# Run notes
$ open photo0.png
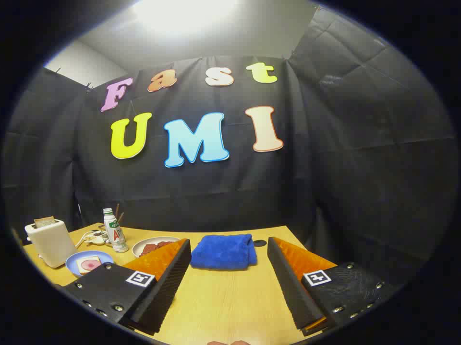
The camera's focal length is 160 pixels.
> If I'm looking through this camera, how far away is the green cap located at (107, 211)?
42.5 centimetres
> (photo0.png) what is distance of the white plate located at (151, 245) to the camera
48.3 centimetres
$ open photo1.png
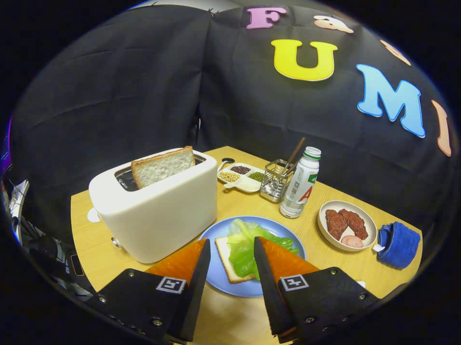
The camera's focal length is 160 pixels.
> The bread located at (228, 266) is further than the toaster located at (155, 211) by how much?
3.3 centimetres
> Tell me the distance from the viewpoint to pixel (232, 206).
40.4 centimetres
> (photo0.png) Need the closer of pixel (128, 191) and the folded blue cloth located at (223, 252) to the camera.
The folded blue cloth located at (223, 252)
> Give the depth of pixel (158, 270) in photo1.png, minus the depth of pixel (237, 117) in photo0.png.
-73.9 centimetres
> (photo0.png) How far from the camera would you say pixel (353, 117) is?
53.9 centimetres
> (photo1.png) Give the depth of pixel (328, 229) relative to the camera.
31.7 centimetres
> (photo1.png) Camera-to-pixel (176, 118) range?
83.4 centimetres
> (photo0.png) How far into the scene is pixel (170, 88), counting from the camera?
84.0 centimetres
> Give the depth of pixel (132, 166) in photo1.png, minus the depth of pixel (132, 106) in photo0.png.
-63.9 centimetres
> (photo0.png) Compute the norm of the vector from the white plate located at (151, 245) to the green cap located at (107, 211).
22.5 centimetres
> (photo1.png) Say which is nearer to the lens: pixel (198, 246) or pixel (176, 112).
Pixel (198, 246)
